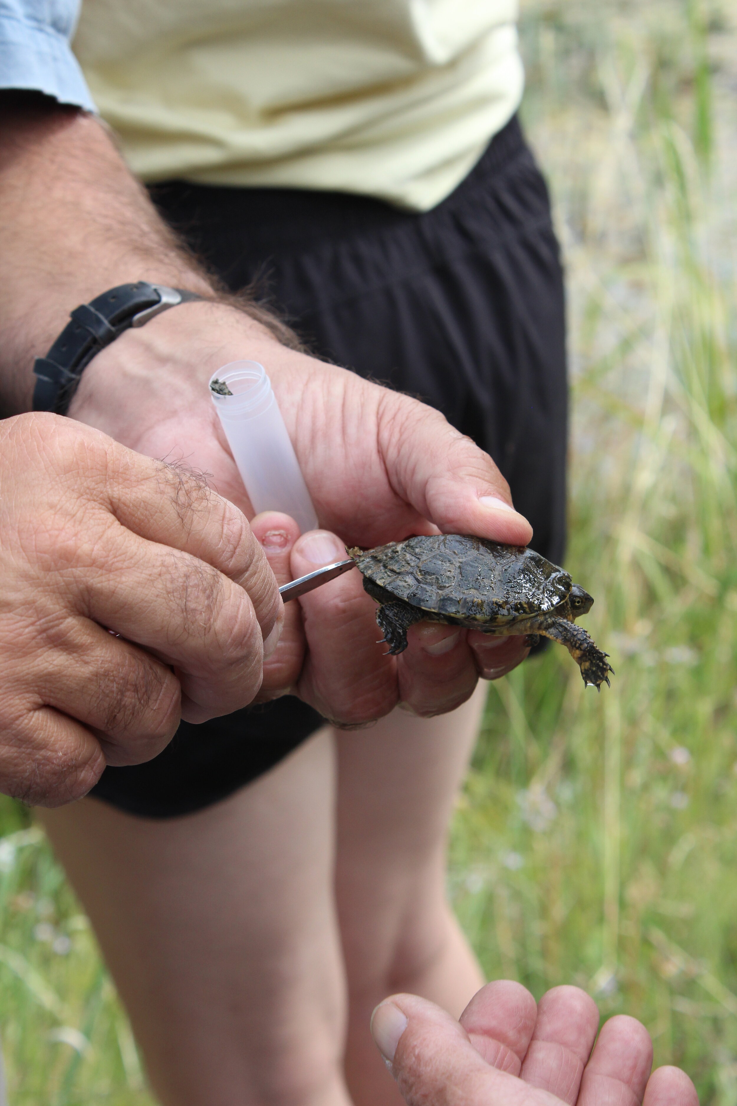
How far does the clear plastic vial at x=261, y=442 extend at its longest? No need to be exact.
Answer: 0.06 metres
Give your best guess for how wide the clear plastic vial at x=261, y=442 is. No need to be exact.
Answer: 0.02 metres
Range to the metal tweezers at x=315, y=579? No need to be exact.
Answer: 0.34 metres
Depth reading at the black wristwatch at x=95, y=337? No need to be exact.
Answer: 0.35 metres
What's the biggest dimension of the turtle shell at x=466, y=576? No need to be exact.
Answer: 0.07 metres
